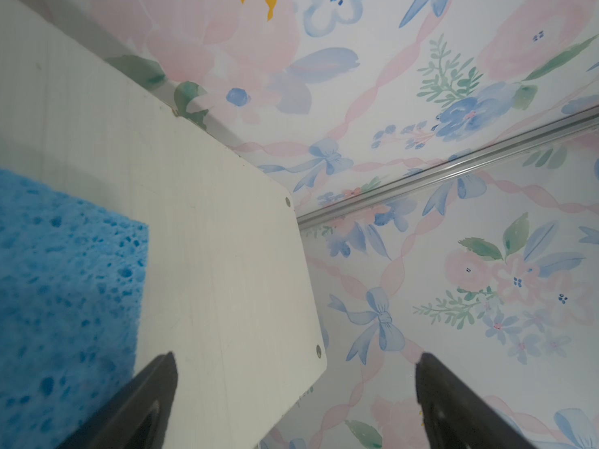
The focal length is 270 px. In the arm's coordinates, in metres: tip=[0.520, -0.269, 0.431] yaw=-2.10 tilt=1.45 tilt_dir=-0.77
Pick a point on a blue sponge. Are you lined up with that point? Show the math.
Blue sponge: pixel (30, 264)
Where the gripper would land if lowered straight down: (152, 401)
Offset right in the picture: about -0.069 m
Offset up in the picture: about 0.013 m
Picture right, in the arm's axes = (cos(yaw), sin(yaw)) = (cos(-2.10), sin(-2.10)) = (-0.505, -0.863)
Picture up, in the arm's axes = (-sin(yaw), cos(yaw)) = (0.863, -0.505)
Move = offset right * picture right + offset up * picture up = -0.069 * (-0.505, -0.863) + 0.013 * (0.863, -0.505) = (0.046, 0.053) m
Goal = tip + move = (0.520, -0.269) + (0.046, 0.053) = (0.566, -0.216) m
Distance to move = sqrt(0.046^2 + 0.053^2) = 0.070 m
Lined up (within 0.02 m)? 0.070 >= 0.02, so no
